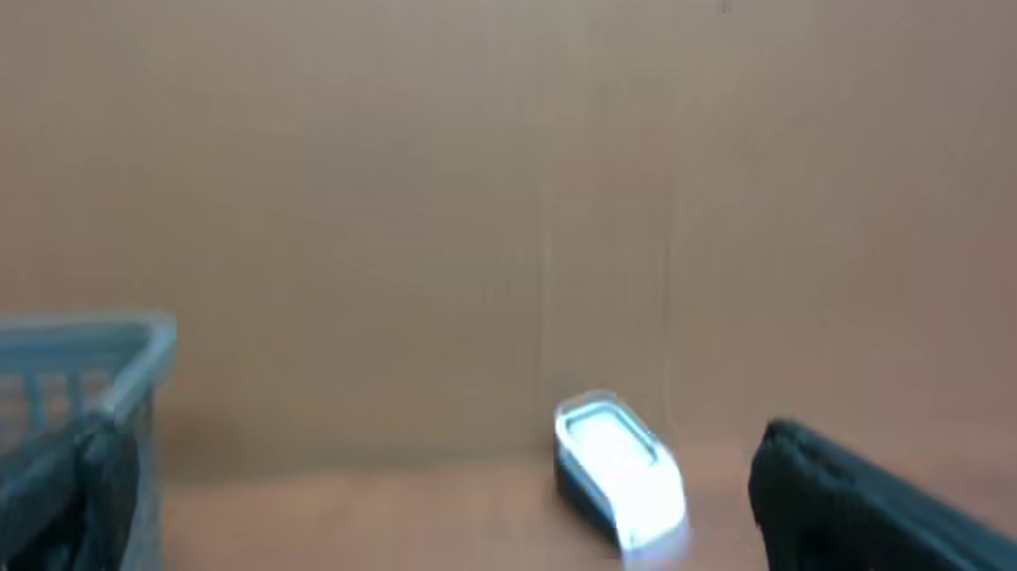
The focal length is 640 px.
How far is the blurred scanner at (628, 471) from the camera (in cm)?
66.9
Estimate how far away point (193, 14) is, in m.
0.64
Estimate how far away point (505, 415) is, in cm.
76.4
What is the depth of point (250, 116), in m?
0.67
